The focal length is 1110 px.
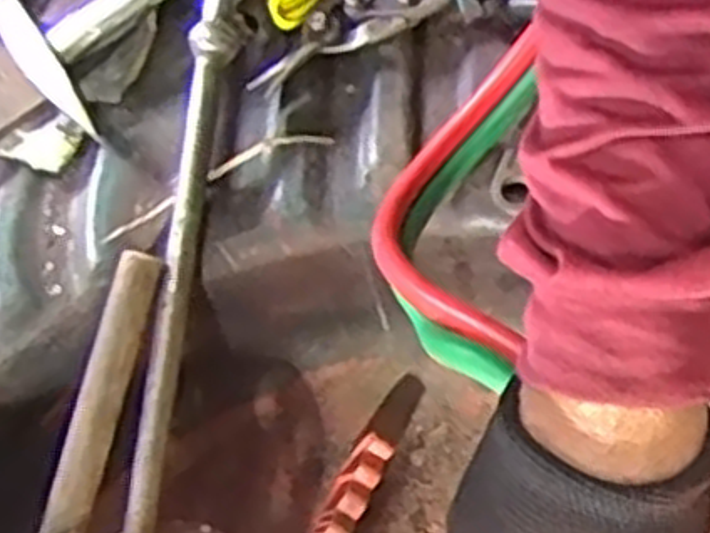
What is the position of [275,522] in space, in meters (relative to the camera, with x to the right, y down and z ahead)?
(-0.048, 0.157, 0.682)

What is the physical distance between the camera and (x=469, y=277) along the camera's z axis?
653 mm

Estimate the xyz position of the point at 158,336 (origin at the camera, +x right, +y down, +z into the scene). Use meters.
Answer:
(-0.105, 0.038, 0.613)

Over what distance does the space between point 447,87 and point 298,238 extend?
0.128 metres

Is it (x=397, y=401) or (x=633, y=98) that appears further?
(x=397, y=401)

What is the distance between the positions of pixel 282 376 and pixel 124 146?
170mm

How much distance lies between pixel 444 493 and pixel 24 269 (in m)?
0.280

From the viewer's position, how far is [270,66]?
2.194 feet

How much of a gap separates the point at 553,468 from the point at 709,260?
8.1cm

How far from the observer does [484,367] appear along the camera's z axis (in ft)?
1.486

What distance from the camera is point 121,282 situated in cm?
60.9

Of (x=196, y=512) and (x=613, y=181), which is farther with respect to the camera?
(x=196, y=512)

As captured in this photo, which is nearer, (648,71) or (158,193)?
(648,71)

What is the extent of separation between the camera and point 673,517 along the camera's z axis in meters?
0.334

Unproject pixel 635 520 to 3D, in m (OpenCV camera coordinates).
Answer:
(0.087, 0.078, 0.332)

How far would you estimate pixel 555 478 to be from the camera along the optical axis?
342 mm

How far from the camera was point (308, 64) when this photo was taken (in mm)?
667

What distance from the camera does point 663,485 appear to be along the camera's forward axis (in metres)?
0.334

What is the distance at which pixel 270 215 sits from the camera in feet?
2.092

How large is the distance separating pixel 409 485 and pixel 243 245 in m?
0.183

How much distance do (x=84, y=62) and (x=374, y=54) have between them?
173 mm
